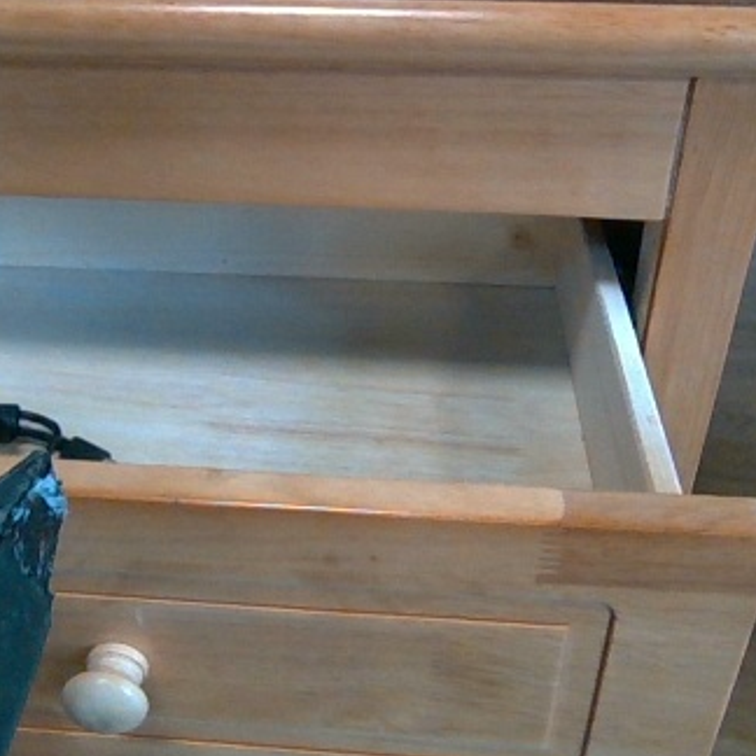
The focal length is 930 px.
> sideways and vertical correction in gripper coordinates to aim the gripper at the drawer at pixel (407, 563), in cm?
0.7 to the right, 12.6 down
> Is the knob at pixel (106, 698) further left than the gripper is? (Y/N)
Y
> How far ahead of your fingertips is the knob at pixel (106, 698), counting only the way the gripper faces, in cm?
9.2
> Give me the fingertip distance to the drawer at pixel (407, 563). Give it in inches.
6.4
